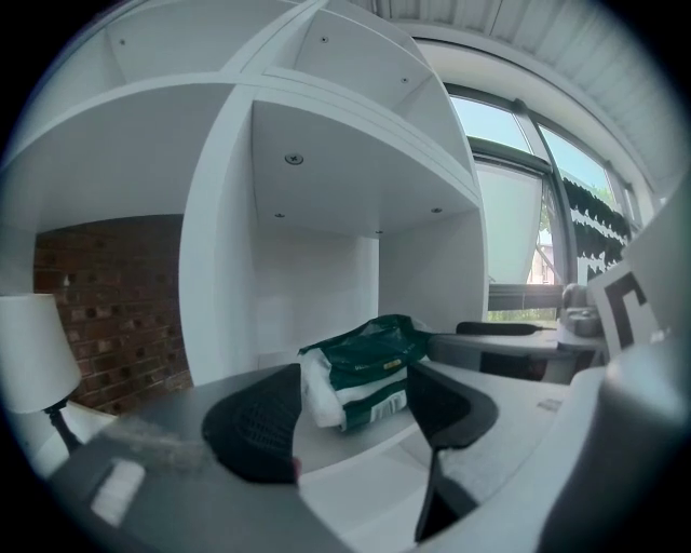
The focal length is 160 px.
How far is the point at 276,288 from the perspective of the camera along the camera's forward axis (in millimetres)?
272

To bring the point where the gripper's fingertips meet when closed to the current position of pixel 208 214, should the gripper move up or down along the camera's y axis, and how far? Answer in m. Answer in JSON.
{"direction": "up", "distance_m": 0.079}

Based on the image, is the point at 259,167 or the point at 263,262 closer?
the point at 259,167

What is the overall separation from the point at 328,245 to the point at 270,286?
0.134m

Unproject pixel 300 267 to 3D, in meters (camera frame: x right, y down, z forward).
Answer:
(-0.089, -0.022, 0.292)

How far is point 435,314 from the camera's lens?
0.771 ft

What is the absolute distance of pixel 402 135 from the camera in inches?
4.01

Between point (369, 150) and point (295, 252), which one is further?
point (295, 252)

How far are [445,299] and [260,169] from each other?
27.5 cm

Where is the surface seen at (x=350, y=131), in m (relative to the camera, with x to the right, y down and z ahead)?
(0.001, -0.096, 0.084)

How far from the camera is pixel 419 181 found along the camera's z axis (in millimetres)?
138

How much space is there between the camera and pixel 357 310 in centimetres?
35.2

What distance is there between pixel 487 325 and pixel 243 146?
246 mm

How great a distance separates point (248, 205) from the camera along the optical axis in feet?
0.396

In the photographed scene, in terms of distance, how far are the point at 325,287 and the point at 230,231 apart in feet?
0.755

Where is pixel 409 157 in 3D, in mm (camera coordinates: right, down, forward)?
(47, -96, 106)

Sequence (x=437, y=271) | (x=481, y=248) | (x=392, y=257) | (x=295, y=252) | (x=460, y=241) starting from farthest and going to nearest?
(x=392, y=257) > (x=295, y=252) > (x=437, y=271) > (x=460, y=241) > (x=481, y=248)

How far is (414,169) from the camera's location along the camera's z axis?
11.9cm

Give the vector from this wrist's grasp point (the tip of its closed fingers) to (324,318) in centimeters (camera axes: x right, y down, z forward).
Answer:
(-5.7, 2.4, 20.8)

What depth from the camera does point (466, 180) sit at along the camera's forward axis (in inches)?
6.17

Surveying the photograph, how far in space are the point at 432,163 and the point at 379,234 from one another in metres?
0.211

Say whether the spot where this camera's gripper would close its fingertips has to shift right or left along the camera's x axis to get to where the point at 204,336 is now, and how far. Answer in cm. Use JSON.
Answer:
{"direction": "left", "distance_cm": 6.6}

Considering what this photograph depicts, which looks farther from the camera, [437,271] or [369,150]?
[437,271]

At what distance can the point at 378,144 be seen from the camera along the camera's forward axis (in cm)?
9.5

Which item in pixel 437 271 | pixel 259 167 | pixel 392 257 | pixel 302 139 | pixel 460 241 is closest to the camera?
pixel 302 139

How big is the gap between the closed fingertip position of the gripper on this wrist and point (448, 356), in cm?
7.7

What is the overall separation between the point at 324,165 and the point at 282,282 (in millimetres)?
210
